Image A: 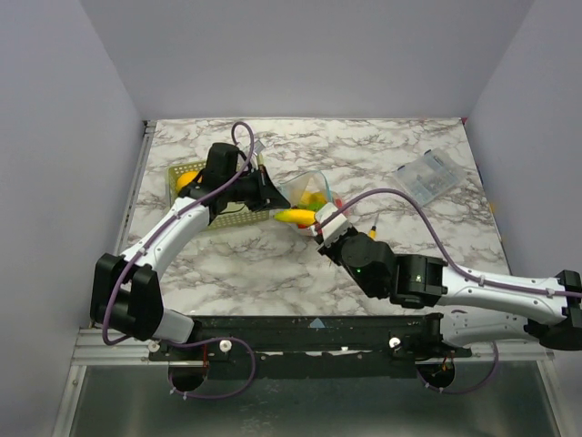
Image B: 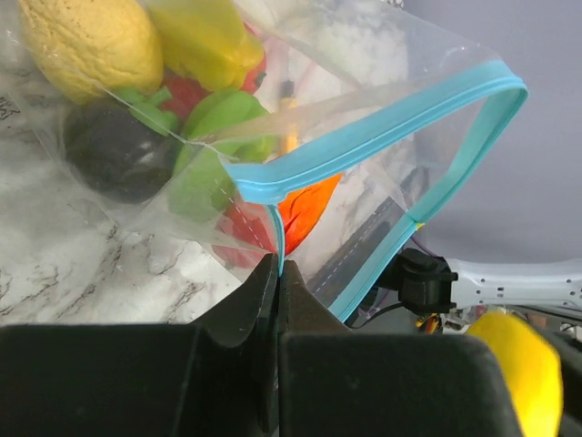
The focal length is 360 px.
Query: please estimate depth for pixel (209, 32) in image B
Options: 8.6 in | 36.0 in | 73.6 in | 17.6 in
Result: 8.6 in
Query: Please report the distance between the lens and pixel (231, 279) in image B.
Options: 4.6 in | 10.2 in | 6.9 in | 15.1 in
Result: 15.1 in
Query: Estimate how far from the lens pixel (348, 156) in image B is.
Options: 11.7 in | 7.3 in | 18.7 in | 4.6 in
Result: 4.6 in
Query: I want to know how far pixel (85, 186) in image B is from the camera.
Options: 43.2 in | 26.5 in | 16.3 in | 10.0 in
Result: 10.0 in
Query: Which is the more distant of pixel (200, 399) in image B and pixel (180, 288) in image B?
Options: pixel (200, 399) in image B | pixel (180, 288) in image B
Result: pixel (180, 288) in image B
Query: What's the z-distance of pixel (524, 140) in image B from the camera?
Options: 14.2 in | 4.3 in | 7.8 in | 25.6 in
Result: 25.6 in
